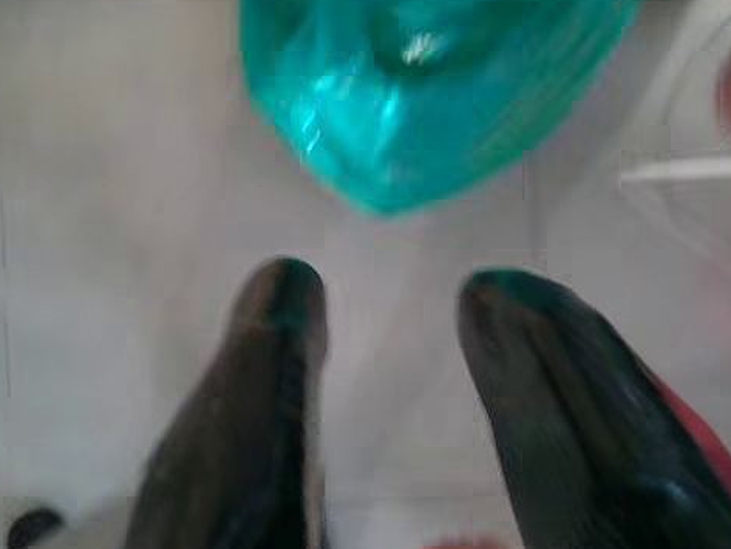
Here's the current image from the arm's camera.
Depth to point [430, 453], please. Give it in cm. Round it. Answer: That's 59 centimetres.
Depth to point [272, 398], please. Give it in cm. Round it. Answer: That's 6 centimetres.
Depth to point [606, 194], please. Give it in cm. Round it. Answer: That's 59 centimetres.
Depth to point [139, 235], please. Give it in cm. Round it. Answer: That's 62 centimetres.
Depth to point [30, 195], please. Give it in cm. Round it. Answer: That's 64 centimetres.
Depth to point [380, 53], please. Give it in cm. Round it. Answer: That's 34 centimetres.
